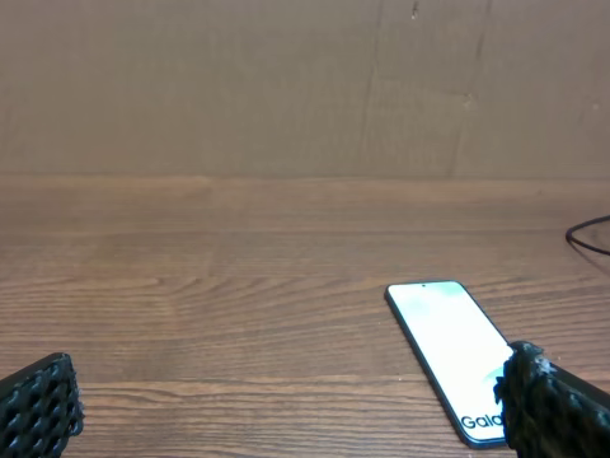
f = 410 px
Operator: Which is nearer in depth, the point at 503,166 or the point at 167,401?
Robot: It's the point at 167,401.
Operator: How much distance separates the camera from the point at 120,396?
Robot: Its depth is about 27.4 centimetres.
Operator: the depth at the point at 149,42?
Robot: Maybe 51.5 centimetres.
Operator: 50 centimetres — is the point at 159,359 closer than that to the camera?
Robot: Yes
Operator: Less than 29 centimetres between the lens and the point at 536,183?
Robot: No
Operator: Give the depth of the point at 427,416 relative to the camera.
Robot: It's roughly 28.2 centimetres from the lens.
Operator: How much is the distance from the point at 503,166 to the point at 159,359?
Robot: Best guess: 58.4 centimetres.
